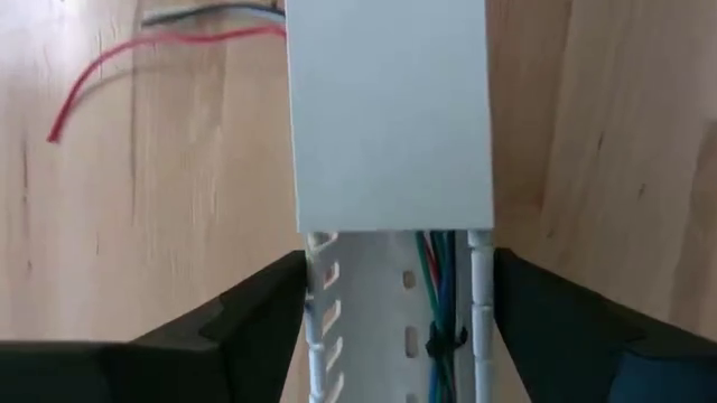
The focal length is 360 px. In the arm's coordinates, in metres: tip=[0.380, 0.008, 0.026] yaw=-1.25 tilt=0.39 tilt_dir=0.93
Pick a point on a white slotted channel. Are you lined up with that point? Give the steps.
White slotted channel: pixel (391, 325)
Going straight down, the gripper lands at: (402, 258)
Gap right in the picture ≈ -0.004 m
Gap up in the picture ≈ -0.025 m
Picture right, in the arm's axes = (cos(yaw), sin(yaw)) = (cos(-1.25), sin(-1.25)) = (0.315, -0.949)
Picture up, in the arm's axes = (-sin(yaw), cos(yaw)) = (0.949, 0.315)
Move = gap right * picture right + gap up * picture up = -0.004 * (0.315, -0.949) + (-0.025) * (0.949, 0.315) = (-0.025, -0.004) m
New position = tip + move = (0.380, 0.008) + (-0.025, -0.004) = (0.355, 0.004) m
Length of the move = sqrt((-0.025)^2 + (-0.004)^2) = 0.025 m
Lined up (within 0.02 m)? 0.025 >= 0.02, so no
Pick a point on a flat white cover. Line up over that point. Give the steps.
Flat white cover: pixel (390, 112)
Going straight down, the gripper lands at: (402, 258)
Gap right in the picture ≈ 0.002 m
Gap up in the picture ≈ 0.041 m
Picture right, in the arm's axes = (cos(yaw), sin(yaw)) = (cos(-1.25), sin(-1.25)) = (0.315, -0.949)
Picture up, in the arm's axes = (-sin(yaw), cos(yaw)) = (0.949, 0.315)
Move = gap right * picture right + gap up * picture up = 0.002 * (0.315, -0.949) + 0.041 * (0.949, 0.315) = (0.040, 0.011) m
New position = tip + move = (0.380, 0.008) + (0.040, 0.011) = (0.420, 0.019) m
Length of the move = sqrt(0.040^2 + 0.011^2) = 0.041 m
Lined up already (within 0.02 m)? 0.041 >= 0.02, so no
